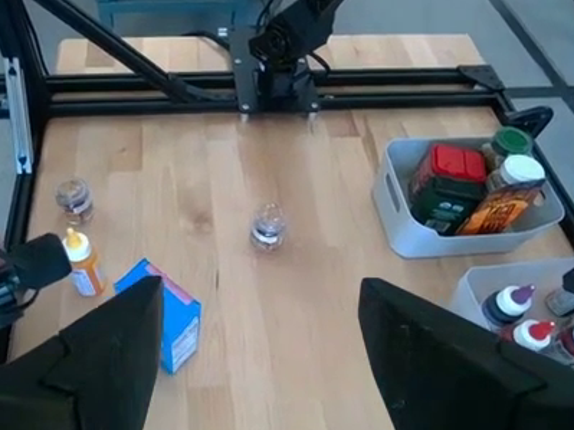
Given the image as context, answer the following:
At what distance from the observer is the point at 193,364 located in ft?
1.64

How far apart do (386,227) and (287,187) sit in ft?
0.47

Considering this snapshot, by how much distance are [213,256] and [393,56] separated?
0.51m

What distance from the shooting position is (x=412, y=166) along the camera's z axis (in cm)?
65.9

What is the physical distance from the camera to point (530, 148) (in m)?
0.62

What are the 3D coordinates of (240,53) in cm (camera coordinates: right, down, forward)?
(-7.7, -26.4, 76.3)

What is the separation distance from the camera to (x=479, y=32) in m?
2.52

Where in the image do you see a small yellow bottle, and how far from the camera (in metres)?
(82, 263), 0.463 metres

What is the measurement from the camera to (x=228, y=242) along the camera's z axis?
59.5 centimetres

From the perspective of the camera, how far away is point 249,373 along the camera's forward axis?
507mm

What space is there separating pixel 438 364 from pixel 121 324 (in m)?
0.05

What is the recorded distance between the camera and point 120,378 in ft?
0.23

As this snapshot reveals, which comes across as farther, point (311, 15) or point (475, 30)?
point (475, 30)

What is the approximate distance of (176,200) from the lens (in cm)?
61.7

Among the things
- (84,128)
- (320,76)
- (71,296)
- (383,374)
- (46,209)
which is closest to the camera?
(383,374)

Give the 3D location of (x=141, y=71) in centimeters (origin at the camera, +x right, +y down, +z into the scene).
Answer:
(-20.5, -20.3, 63.6)

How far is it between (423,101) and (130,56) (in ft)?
1.53

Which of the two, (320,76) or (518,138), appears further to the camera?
(320,76)
